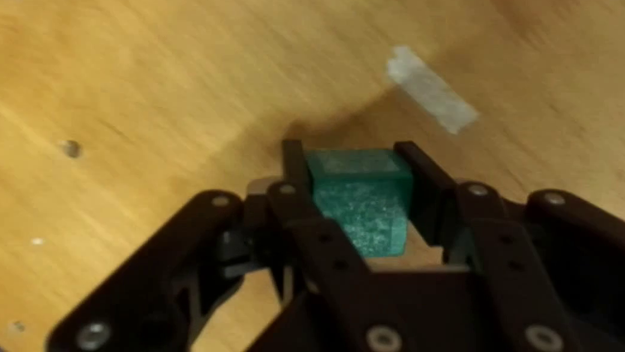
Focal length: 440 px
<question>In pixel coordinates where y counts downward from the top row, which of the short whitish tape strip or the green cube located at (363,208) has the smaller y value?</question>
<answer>The short whitish tape strip.</answer>
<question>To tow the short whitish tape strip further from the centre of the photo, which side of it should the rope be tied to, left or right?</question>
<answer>Right.</answer>
